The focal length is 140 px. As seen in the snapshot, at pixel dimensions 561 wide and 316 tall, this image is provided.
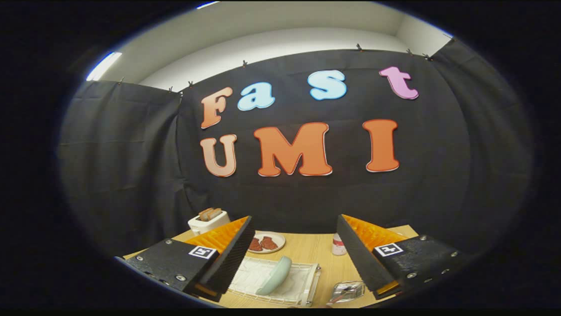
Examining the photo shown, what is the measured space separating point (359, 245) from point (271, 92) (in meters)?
0.754

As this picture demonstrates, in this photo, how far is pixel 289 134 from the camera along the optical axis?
0.667 meters

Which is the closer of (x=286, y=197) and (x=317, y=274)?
(x=317, y=274)

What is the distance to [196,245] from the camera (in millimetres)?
76

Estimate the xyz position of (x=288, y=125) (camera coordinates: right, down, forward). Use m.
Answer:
(0.038, -0.165, 0.666)

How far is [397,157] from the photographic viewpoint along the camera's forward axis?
0.509 metres

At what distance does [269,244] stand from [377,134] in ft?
2.515

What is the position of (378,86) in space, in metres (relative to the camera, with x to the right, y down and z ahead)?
(0.506, -0.379, 0.517)

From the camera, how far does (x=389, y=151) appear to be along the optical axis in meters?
0.518

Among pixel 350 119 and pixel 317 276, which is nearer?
pixel 317 276

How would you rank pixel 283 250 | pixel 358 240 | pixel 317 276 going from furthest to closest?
pixel 283 250
pixel 317 276
pixel 358 240

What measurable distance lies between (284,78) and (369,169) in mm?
653

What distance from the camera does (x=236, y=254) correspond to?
0.085 m

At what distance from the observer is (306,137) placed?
0.640m

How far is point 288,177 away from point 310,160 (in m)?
0.145

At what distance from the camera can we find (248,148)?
74.6cm

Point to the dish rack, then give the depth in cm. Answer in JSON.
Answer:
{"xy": [254, 273], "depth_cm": 40.9}

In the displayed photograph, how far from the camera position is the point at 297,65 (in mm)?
635
